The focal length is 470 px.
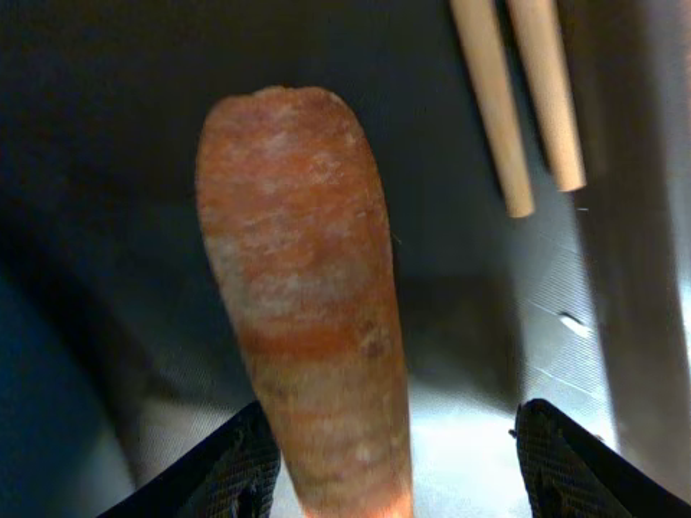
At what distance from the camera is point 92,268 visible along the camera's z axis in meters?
0.095

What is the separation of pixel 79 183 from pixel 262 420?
0.179ft

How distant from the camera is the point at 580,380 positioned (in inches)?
3.71

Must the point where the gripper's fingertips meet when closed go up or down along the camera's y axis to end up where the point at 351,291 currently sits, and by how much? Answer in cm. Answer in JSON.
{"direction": "up", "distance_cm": 2.9}

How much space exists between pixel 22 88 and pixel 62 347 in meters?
0.048

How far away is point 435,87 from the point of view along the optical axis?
77 mm

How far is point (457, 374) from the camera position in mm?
96

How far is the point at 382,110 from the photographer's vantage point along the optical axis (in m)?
0.079

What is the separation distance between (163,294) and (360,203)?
0.159 feet

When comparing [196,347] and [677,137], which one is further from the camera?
[196,347]

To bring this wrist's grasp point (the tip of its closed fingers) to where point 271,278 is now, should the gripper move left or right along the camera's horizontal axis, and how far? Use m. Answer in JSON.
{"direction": "left", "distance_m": 0.020}

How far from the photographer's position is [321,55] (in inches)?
3.03

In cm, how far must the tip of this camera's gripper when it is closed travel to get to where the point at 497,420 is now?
2.5

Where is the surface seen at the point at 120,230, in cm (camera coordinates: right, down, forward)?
(-4.2, -0.5, 9.2)

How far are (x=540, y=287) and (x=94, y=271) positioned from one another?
87 millimetres

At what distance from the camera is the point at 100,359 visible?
102 mm

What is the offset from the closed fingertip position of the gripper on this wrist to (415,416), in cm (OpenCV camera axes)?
(0.6, 0.0, 0.6)

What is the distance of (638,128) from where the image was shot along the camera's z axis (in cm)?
7.6

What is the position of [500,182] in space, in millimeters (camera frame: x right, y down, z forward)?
(28, -14, 81)

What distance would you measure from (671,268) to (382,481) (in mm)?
68

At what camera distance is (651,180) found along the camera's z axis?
79 mm

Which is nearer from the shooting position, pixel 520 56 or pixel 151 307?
pixel 520 56

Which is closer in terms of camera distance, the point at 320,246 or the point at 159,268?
the point at 320,246

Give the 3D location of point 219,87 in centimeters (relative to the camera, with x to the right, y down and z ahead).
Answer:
(-2.1, -2.9, 8.1)

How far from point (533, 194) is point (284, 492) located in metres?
0.087
